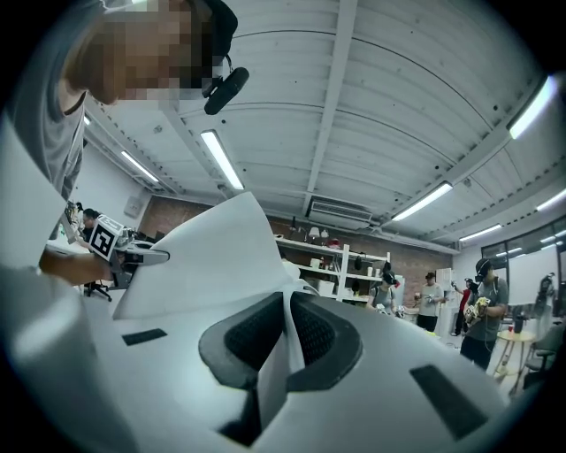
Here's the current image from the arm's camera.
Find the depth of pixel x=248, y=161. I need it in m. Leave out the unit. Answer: 2.14
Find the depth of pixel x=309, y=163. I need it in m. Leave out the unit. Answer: 1.91
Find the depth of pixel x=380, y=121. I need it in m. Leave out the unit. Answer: 1.01
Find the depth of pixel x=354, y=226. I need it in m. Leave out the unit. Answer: 2.94
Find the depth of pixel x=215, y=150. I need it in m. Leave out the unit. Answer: 1.49
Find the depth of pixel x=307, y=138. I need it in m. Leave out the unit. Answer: 1.50
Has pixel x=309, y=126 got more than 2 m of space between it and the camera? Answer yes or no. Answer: no
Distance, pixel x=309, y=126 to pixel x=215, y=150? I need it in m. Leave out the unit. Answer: 1.21
